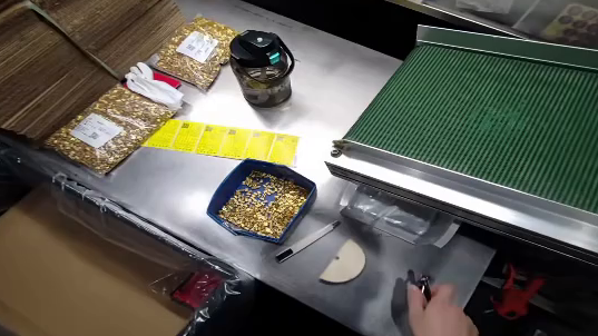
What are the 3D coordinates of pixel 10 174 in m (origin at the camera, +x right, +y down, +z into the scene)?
(-0.530, 0.012, 0.673)

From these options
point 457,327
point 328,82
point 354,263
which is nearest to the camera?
point 457,327

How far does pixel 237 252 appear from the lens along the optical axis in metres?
0.688

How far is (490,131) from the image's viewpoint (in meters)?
0.498

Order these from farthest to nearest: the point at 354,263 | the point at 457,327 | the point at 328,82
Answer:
the point at 328,82, the point at 354,263, the point at 457,327

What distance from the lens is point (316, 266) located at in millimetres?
650

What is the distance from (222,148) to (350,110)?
299 mm

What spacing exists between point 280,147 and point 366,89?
259 mm

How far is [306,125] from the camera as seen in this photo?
0.766 m

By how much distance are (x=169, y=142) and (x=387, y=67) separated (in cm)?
52.3

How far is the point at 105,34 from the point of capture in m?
0.683

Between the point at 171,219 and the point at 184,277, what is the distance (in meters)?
0.146

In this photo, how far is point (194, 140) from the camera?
0.755m

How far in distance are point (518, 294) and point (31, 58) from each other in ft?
3.434

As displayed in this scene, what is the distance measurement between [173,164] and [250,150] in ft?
0.531

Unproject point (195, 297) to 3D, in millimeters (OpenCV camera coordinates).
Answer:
(-182, 302, 653)

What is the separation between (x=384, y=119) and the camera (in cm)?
55.5

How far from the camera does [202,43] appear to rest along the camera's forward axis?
2.586 ft

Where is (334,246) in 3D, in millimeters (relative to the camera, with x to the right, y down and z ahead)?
(67, 189, 661)

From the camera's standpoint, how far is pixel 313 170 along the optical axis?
722mm

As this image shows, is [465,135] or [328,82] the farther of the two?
[328,82]

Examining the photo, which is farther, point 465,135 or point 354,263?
point 354,263
